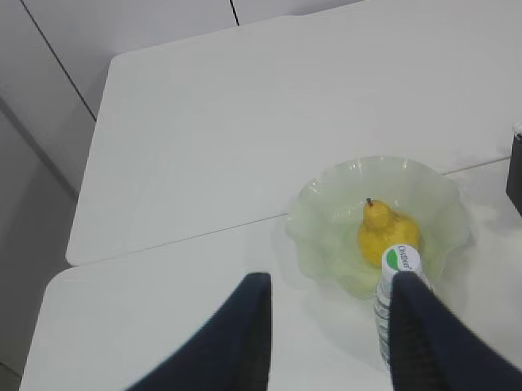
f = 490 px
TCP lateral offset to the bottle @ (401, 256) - Right: 61 millimetres
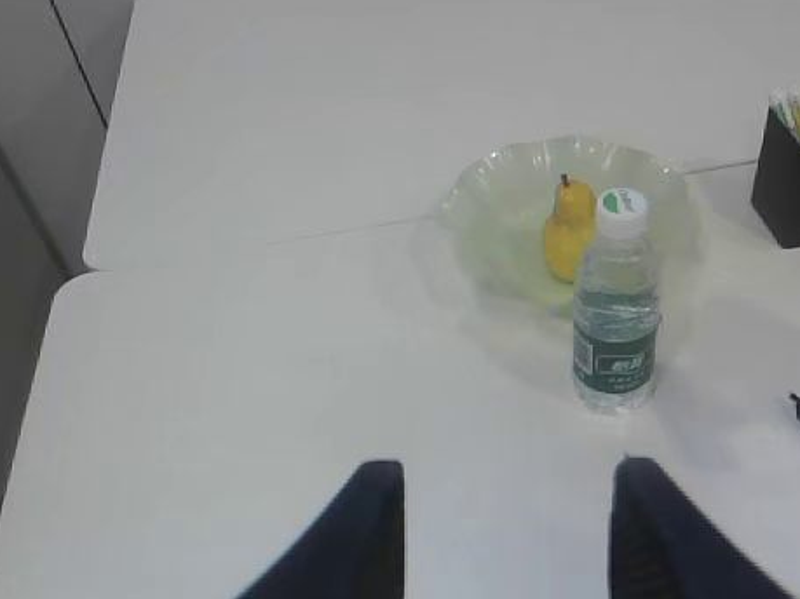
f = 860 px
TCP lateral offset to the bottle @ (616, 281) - Right: 74 millimetres
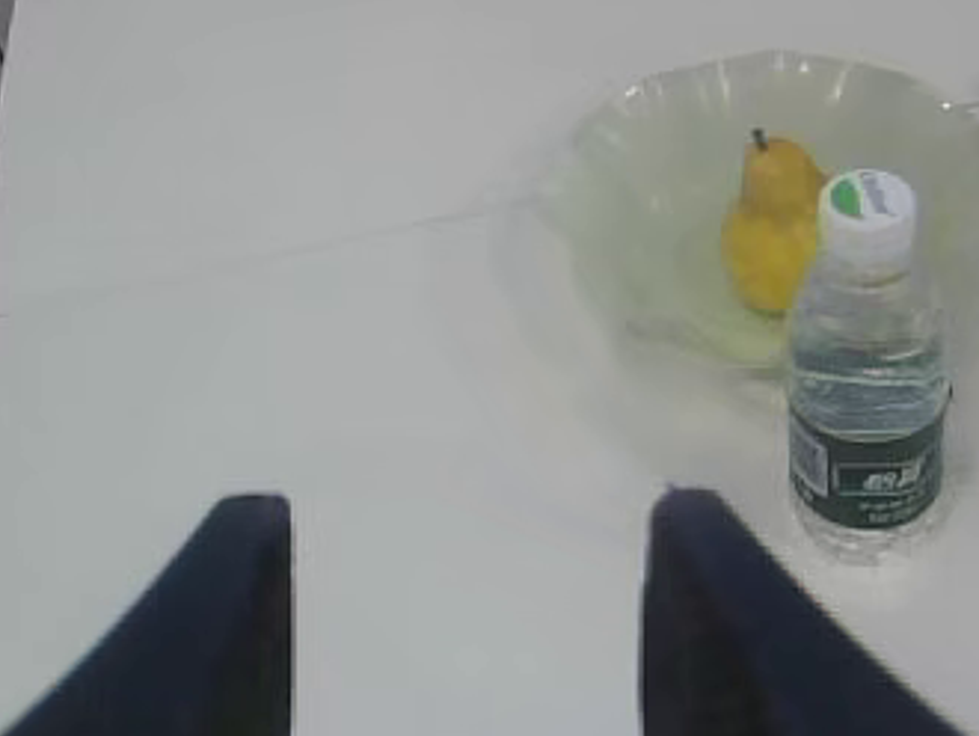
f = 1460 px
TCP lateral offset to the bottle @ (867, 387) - Right: 150 millimetres
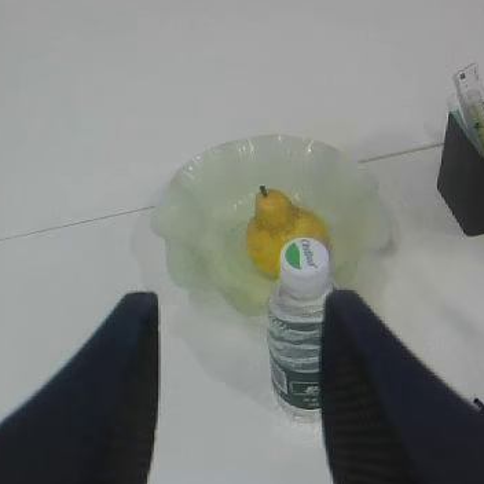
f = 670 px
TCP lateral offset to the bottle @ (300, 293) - Right: 43 millimetres
